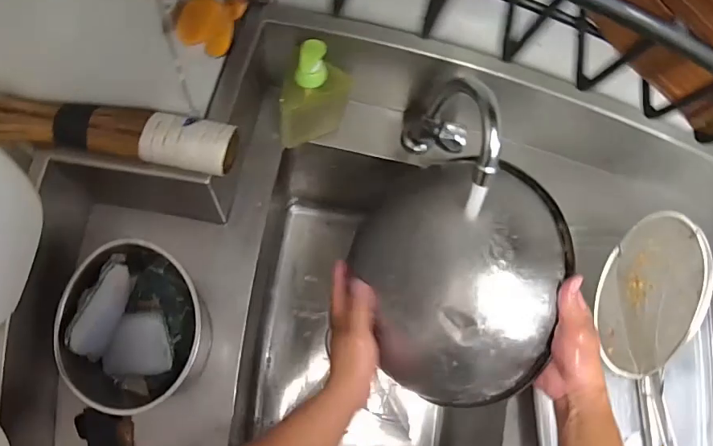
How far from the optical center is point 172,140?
0.448m

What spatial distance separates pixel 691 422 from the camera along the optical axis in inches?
24.71

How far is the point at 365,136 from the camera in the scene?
694 millimetres

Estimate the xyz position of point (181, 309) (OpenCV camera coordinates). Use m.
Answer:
(-0.217, 0.097, 0.577)

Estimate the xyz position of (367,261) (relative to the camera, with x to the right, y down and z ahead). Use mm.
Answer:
(12, 44, 570)

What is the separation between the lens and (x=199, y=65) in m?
0.449

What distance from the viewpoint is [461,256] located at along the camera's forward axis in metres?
0.479

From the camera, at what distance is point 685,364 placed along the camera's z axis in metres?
0.660

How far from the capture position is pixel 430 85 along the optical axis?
63.1cm

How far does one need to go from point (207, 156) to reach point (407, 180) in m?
0.279

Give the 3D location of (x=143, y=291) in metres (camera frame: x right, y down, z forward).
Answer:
(-0.266, 0.073, 0.568)

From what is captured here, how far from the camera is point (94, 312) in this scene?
47.7cm

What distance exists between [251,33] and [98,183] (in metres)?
0.279

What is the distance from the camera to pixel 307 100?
1.986 ft
